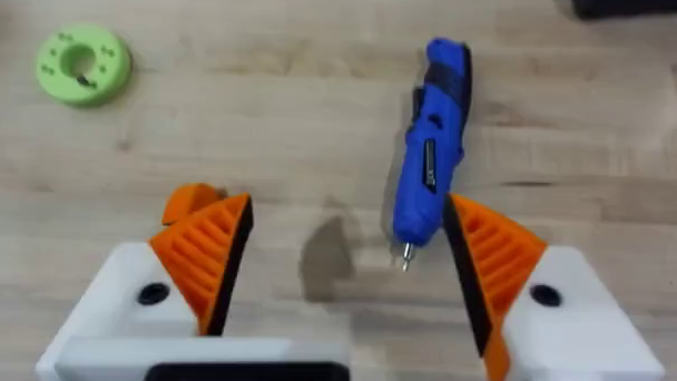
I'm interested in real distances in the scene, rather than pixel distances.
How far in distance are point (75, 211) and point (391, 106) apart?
334 mm

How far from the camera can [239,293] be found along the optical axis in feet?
1.290

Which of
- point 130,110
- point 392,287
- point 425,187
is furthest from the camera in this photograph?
point 130,110

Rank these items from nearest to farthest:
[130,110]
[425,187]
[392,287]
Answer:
[425,187]
[392,287]
[130,110]

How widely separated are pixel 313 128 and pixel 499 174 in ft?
0.627

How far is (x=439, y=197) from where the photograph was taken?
0.356 metres

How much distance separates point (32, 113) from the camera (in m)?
0.428

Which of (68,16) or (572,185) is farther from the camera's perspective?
(68,16)

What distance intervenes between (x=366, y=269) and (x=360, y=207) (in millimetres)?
59

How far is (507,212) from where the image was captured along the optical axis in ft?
1.297

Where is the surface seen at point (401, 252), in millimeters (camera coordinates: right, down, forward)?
(61, 59, 393)

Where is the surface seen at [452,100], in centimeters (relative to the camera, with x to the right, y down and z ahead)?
(10.6, -8.3, 37.4)

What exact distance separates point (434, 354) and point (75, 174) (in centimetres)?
39.6

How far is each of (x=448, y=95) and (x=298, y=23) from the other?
181 mm

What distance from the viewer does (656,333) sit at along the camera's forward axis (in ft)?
1.231

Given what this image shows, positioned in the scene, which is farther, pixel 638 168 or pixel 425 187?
pixel 638 168

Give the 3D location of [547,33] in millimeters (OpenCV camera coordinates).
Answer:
(220, -165, 422)

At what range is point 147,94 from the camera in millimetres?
427

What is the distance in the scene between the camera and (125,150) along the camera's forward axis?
418 mm

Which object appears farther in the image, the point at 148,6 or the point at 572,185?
the point at 148,6

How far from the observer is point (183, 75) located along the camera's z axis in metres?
0.429

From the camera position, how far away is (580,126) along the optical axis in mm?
405

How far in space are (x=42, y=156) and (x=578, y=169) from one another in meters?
0.540
